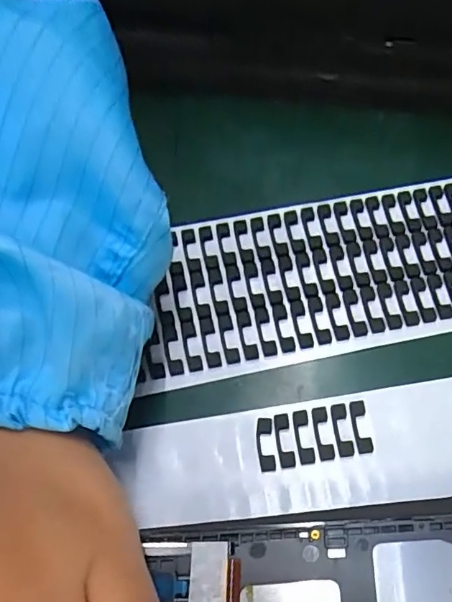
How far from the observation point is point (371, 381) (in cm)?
18.5

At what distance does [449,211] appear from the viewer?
22.6cm

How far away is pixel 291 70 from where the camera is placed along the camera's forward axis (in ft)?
0.868

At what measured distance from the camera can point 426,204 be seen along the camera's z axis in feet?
0.752

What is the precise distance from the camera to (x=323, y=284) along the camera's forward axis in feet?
0.691

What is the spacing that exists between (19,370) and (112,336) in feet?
0.082

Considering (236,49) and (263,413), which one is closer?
(263,413)

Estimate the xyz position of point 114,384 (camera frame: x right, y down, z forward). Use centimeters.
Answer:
(-3.1, 2.6, 15.7)

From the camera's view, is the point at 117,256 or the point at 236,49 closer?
the point at 117,256

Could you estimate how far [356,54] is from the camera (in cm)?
25.2

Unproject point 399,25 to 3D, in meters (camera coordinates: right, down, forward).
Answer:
(0.072, -0.102, 0.238)

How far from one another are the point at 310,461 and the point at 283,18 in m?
0.179

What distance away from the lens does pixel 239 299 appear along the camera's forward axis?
211 millimetres

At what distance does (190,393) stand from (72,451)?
0.058 metres

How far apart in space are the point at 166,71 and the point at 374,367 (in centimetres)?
16.2

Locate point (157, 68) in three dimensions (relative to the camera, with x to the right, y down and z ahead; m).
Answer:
(-0.024, -0.091, 0.274)

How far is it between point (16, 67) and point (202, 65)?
113 mm

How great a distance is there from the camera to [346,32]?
247mm

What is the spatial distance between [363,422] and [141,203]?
98 mm

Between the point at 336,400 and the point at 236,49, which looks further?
the point at 236,49

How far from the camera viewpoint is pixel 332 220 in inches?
9.00
